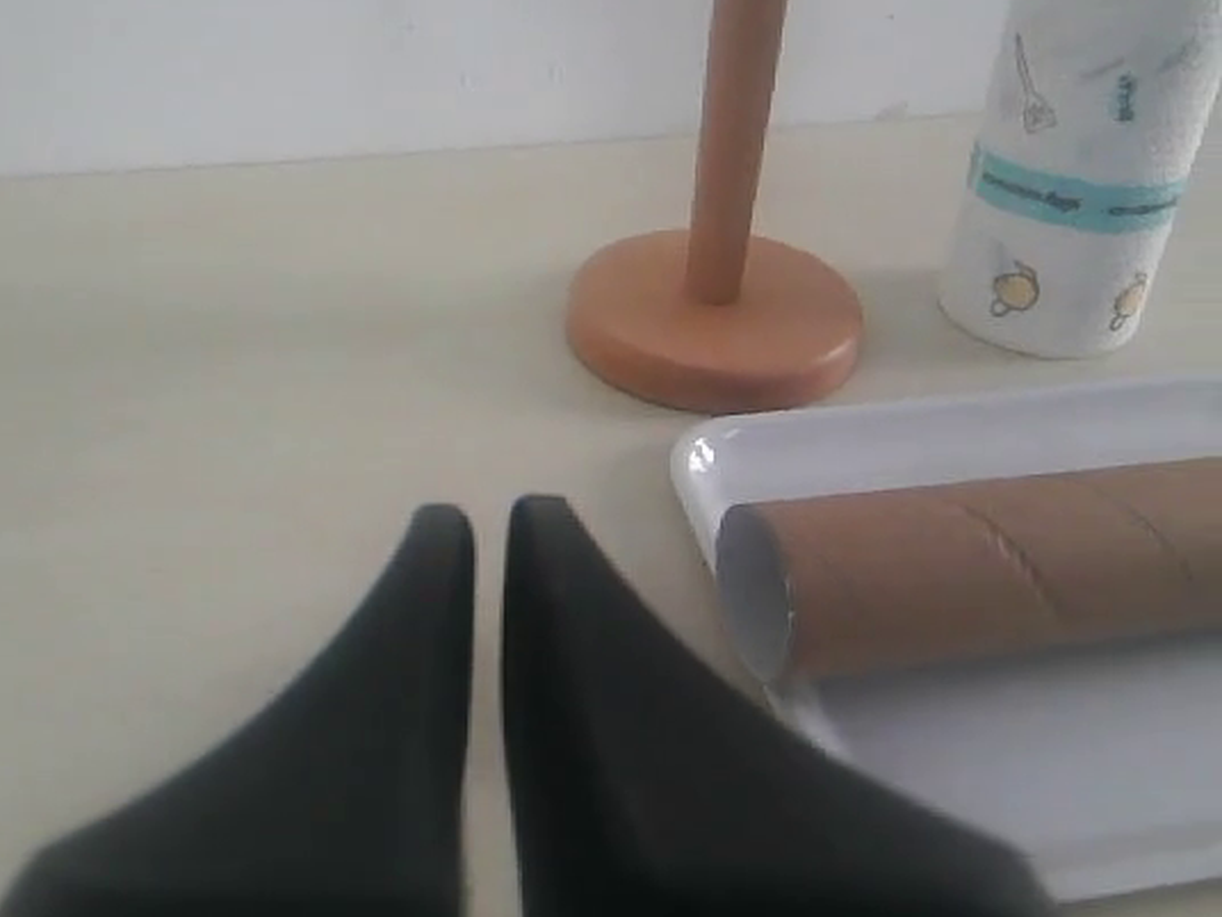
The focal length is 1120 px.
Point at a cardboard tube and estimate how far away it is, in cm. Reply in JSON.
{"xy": [890, 578], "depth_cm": 30.5}
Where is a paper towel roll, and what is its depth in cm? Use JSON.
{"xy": [1109, 69], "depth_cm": 42.5}
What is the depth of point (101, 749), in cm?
32.1
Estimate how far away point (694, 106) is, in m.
0.694
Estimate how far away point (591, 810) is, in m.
0.064
